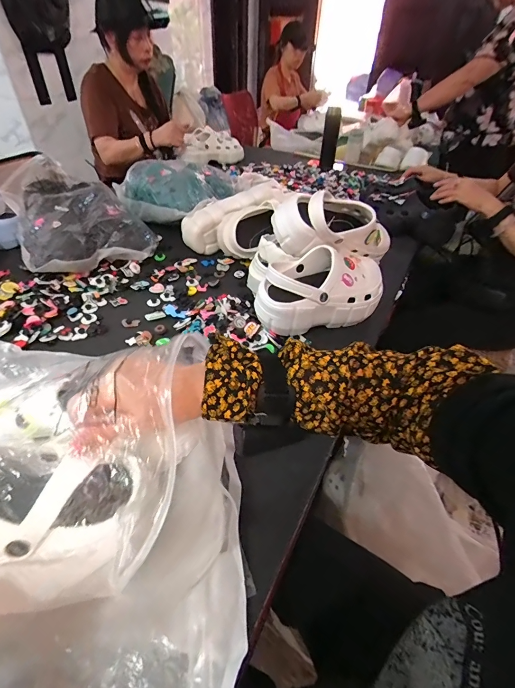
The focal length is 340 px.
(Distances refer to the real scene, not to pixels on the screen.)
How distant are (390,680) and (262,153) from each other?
187.3 centimetres

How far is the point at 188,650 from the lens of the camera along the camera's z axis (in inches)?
10.77

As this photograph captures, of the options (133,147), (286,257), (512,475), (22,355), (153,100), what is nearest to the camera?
(512,475)

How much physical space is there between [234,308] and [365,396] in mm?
354

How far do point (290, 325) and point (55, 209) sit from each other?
567 millimetres

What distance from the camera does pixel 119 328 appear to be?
60.0 cm

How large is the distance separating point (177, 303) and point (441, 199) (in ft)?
2.399

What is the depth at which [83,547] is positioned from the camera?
0.255m

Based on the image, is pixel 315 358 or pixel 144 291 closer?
pixel 315 358

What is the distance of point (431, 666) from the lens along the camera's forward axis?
9.46 inches

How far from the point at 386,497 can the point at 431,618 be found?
1.787 ft

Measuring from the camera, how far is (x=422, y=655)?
9.85 inches

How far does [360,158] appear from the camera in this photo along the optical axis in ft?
5.800

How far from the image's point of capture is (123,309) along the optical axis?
0.641 metres

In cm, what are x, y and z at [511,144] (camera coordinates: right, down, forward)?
(139.9, -109.8, 187.8)

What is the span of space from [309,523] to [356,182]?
1215mm

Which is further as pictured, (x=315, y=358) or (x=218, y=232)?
(x=218, y=232)

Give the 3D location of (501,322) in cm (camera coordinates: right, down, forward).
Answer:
(74.3, -6.7, 104.1)

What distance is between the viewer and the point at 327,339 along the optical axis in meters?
0.867

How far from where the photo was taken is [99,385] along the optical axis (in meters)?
0.273

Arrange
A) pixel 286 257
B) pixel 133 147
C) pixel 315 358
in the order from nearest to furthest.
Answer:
pixel 315 358 < pixel 286 257 < pixel 133 147

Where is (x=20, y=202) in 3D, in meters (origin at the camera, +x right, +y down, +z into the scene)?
(-0.547, -0.327, 0.790)
